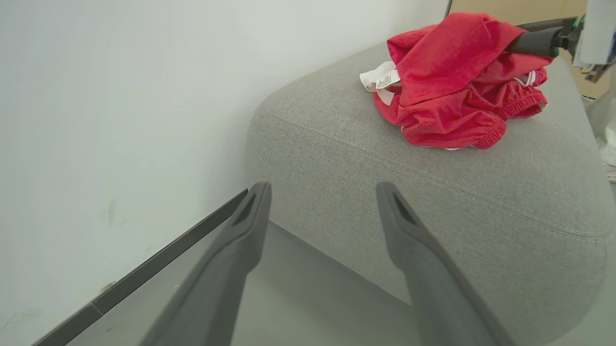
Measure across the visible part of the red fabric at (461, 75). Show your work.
Physical span ≈ 14.9 cm
Edge pixels: (455, 147), (468, 13)
Span in pixels = √((468 - 455)² + (147 - 13)²) = 135 px
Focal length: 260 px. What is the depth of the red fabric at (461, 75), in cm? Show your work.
Depth = focal length × physical span / span in pixels = 260 × 14.9 / 135 = 28.7 cm
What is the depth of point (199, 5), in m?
0.422
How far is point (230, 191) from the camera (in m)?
0.684
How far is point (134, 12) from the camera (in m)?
0.351
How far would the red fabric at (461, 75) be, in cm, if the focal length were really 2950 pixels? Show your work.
Depth = focal length × physical span / span in pixels = 2950 × 14.9 / 135 = 325.6 cm
